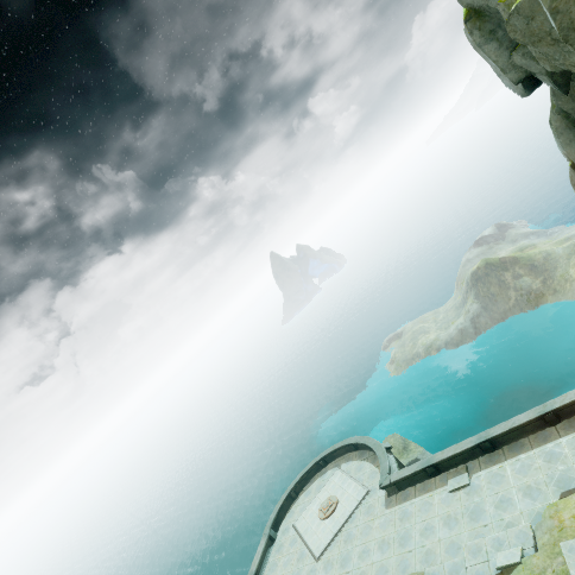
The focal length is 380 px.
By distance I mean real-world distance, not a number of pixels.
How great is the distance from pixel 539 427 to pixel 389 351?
175 feet

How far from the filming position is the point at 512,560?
619 inches

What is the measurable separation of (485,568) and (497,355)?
1542 inches

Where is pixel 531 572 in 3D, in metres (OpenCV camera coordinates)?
(9.54, 11.10, 14.86)

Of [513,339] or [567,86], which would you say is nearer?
[567,86]

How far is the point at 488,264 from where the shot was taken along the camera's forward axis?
54.2 meters

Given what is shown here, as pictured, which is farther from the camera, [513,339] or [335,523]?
[513,339]

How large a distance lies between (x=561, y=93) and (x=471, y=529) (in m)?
19.3

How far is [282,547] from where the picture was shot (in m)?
29.2

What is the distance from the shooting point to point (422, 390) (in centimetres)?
5710

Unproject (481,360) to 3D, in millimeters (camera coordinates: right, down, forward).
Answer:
(26570, 9995, 51911)

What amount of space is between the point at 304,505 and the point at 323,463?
379 cm

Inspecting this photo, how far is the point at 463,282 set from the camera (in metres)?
65.4

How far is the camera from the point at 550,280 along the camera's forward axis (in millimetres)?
48363

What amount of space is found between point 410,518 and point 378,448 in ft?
21.3

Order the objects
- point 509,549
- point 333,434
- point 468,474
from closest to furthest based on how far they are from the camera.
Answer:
point 509,549
point 468,474
point 333,434

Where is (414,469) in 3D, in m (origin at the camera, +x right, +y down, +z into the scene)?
(7.97, 11.44, 23.87)

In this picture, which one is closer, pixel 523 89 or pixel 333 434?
pixel 523 89

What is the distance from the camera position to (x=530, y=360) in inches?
1826

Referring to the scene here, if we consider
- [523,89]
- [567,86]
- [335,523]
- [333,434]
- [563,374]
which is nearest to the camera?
[567,86]

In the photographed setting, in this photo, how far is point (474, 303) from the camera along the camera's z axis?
55736 millimetres

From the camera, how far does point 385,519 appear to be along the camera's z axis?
23.6 meters

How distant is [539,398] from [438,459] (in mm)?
28489
